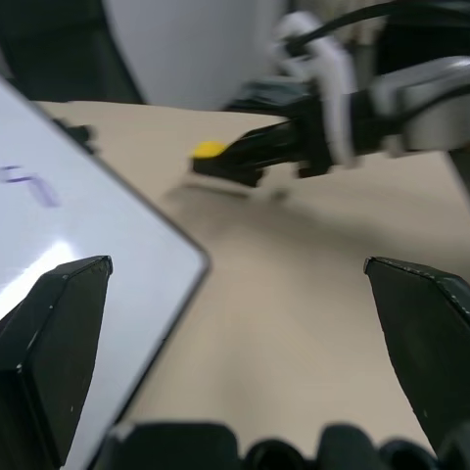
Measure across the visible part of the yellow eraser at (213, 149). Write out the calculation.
Actual size ≈ 2.6 cm
Opposite edges: (195, 149), (224, 149)
Size in the image = 224 − 195 = 29 px
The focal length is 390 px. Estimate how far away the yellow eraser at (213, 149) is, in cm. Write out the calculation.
Distance from the camera = focal length × actual size / size in the image = 390 × 2.6 / 29 = 35.0 cm
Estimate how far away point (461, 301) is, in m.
0.069
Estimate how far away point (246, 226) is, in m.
0.323
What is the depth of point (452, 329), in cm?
6.8
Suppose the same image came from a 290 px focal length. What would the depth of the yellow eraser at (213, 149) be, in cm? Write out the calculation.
Distance from the camera = focal length × actual size / size in the image = 290 × 2.6 / 29 = 26.0 cm
